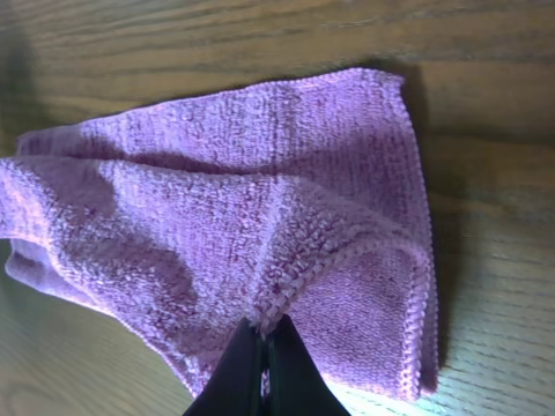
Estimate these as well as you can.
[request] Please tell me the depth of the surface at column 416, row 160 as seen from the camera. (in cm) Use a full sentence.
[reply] The surface at column 416, row 160 sits 13.2 centimeters from the camera.
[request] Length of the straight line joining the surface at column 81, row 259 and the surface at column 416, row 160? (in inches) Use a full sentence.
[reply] The surface at column 416, row 160 lies at a distance from the surface at column 81, row 259 of about 6.2 inches.
